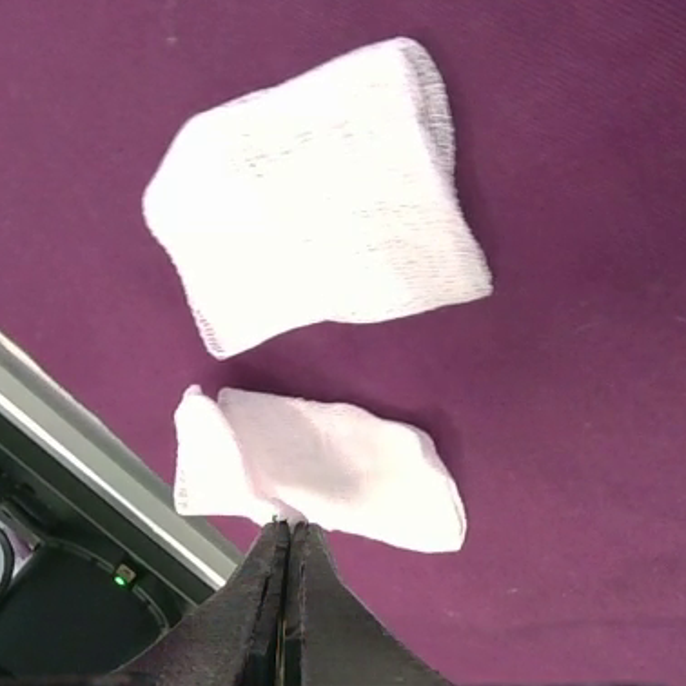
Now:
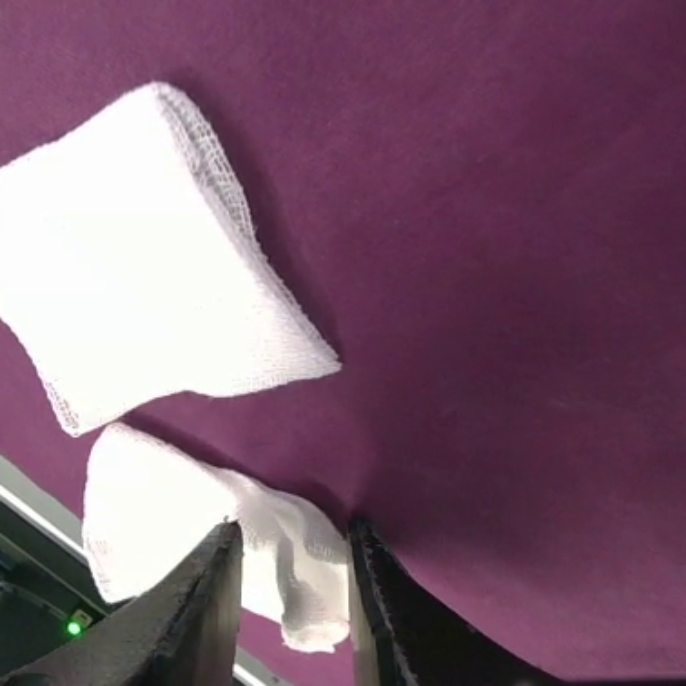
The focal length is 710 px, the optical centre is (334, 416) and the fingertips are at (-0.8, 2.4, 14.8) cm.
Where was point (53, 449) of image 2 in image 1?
[145, 393]
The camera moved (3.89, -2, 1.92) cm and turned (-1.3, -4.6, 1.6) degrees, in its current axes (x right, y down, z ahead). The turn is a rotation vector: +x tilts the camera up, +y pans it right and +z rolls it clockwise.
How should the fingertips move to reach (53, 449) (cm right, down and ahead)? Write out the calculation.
In image 1: (145, 393)
Lens distortion: small
Without the rotation = (145, 393) rotated by (1.3, 4.6, -1.6) degrees = (204, 382)
Parallax in x = 204 - 53 = 151 px
Pixels from centre = 204 - 334 = -130 px
Depth = (focal length * move right - pixels from centre * move ahead) / parallax = (710 * 3.89 - (-130) * 1.92) / 151 = (2761.9 - (-249.6)) / 151 = 3011.5 / 151 = 19.9 cm
Right of the camera = (x - centre x) * depth / focal length = (53 - 334) * 19.9 / 710 = -7.9 cm
Down from the camera = (y - centre y) * depth / focal length = (449 - 416) * 19.9 / 710 = 0.9 cm
Offset = (right, down, depth) - fingertips = (-7.9, 0.9, 19.9) - (-0.8, 2.4, 14.8) = (-7.1, -1.5, 5.1) cm
If I closed now, would that point be between the fingertips? no
